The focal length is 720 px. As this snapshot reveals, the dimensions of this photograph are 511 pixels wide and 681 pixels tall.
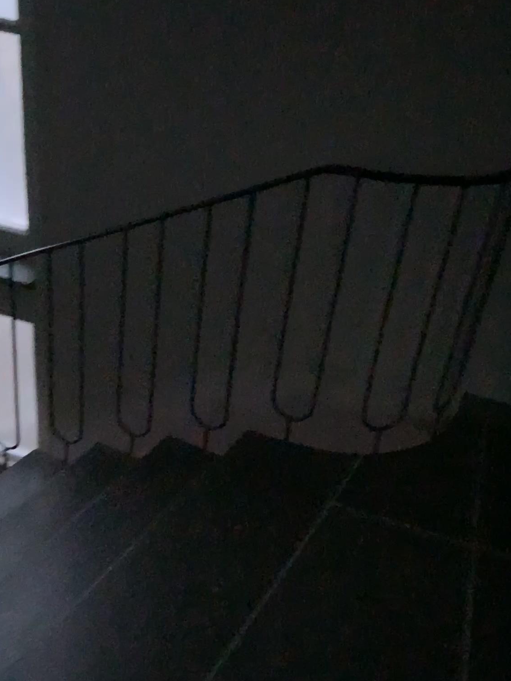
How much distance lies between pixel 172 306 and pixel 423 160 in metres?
1.09

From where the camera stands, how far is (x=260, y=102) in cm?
237

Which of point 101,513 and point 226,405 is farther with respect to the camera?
point 226,405

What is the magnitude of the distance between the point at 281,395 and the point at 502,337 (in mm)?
838

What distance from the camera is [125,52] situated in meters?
2.45

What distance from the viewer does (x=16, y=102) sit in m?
3.04

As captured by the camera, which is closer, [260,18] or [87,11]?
[260,18]

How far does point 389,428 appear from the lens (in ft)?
9.02

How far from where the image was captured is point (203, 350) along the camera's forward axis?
9.43ft

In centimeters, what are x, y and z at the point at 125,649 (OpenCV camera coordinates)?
(-29, 68, 159)

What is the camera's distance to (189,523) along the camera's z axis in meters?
1.95

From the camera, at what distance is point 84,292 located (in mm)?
2967

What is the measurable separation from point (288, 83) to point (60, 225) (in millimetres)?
1110

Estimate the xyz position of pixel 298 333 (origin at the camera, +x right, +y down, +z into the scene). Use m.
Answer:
(0.16, -0.02, 2.62)

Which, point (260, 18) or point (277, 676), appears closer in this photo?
point (277, 676)

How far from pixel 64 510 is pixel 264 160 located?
1.32m

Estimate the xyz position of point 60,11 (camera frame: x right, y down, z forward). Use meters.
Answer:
(-0.67, -1.13, 2.50)

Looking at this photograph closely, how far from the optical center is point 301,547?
6.26 ft

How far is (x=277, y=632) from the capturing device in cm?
167

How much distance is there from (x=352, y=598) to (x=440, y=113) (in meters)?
1.43

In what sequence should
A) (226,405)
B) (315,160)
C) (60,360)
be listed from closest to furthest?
(315,160), (226,405), (60,360)

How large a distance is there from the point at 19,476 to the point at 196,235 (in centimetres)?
112

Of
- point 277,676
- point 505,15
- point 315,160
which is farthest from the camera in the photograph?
point 315,160
